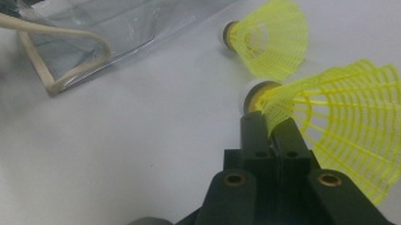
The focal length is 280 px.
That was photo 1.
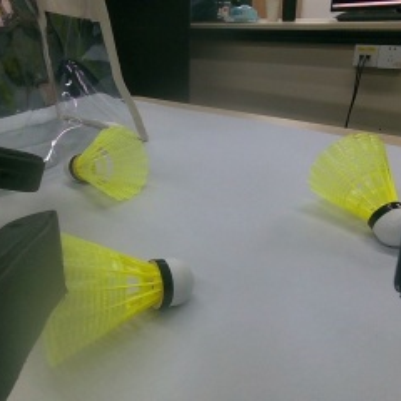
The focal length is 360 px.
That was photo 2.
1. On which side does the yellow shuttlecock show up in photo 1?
right
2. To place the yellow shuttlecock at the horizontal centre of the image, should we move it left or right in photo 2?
right
